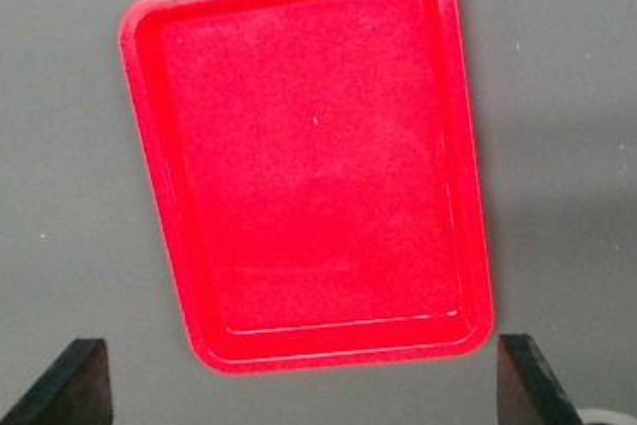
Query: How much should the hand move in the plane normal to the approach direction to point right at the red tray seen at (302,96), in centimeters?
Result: Left by 2.8 cm, up by 5.5 cm
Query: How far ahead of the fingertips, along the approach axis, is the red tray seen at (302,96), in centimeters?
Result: 38.5 cm
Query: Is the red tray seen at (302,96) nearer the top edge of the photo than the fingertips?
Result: Yes
